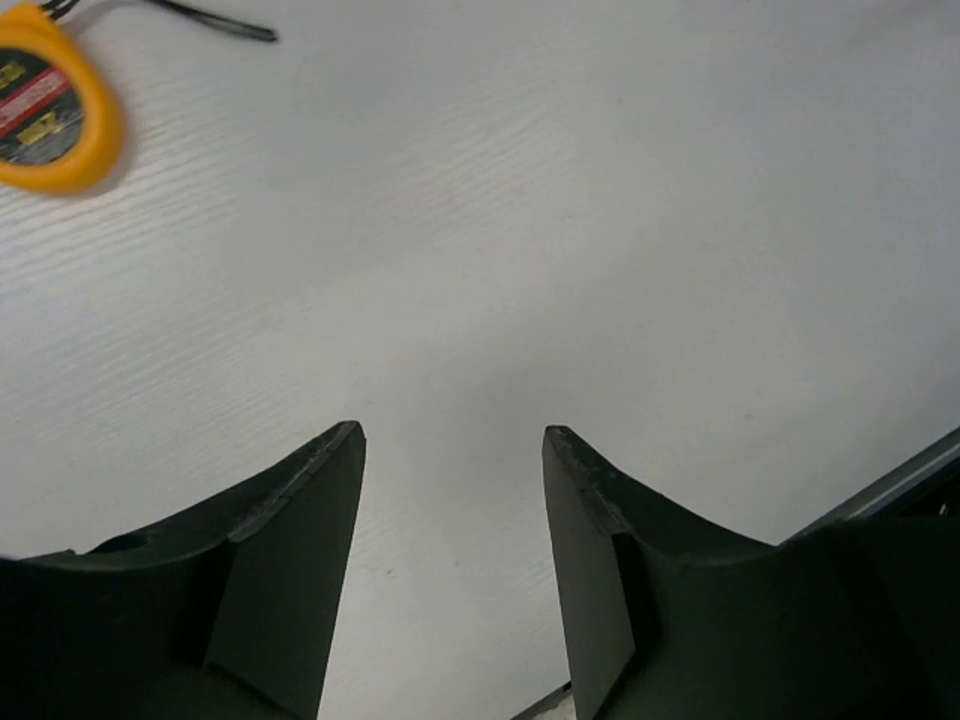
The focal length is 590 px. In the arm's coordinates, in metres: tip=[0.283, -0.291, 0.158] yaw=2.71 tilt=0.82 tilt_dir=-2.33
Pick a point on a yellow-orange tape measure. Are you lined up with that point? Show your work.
Yellow-orange tape measure: pixel (62, 120)
Where the gripper would land if lowered straight down: (368, 372)
Error right in the picture ≈ -0.113 m
Error up in the picture ≈ 0.099 m
Picture right, in the arm's axes = (cos(yaw), sin(yaw)) = (cos(2.71), sin(2.71)) = (-0.908, 0.418)
Picture up, in the arm's axes = (-sin(yaw), cos(yaw)) = (-0.418, -0.908)
Move = error right × picture right + error up × picture up = -0.113 × (-0.908, 0.418) + 0.099 × (-0.418, -0.908) = (0.061, -0.137) m
Target = tip + move = (0.283, -0.291) + (0.061, -0.137) = (0.344, -0.428) m
Distance to move = √(0.061² + (-0.137)²) = 0.150 m
Lined up (within 0.02 m)? 0.150 ≥ 0.02, so no
